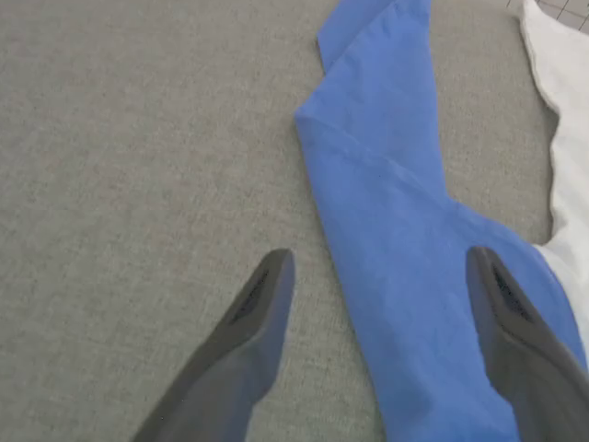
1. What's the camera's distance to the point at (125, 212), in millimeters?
208mm
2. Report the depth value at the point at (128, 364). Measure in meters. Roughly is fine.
0.17m
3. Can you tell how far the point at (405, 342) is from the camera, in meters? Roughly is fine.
0.16m
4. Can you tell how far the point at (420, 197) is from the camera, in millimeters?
204mm
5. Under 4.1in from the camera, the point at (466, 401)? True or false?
false
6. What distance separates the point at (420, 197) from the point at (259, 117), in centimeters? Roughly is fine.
10cm
